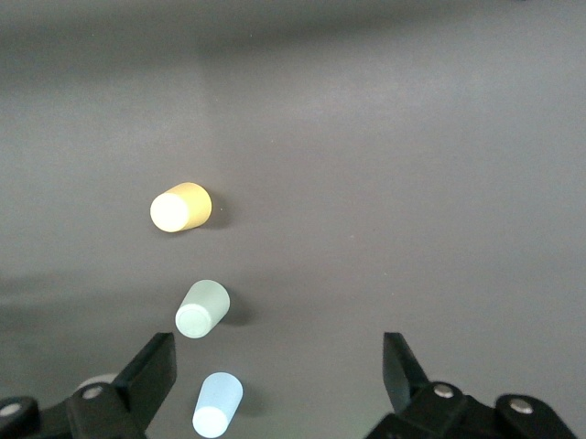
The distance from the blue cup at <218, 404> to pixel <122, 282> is 26.7 cm.
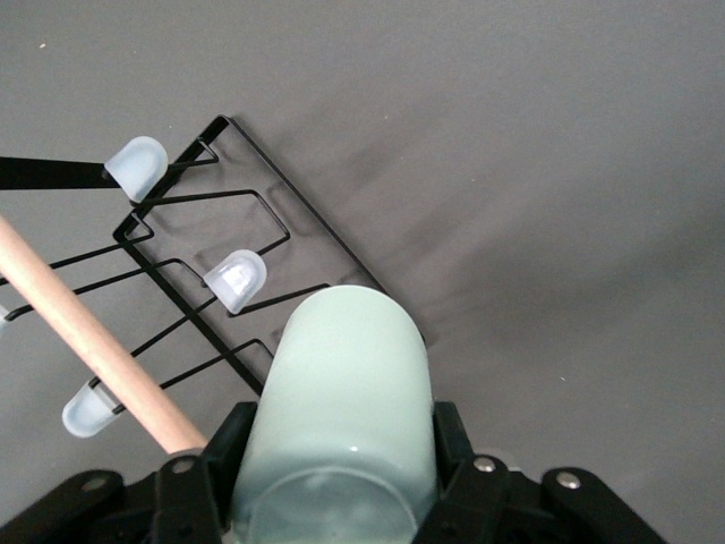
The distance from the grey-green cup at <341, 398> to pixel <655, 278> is 28.5 cm.
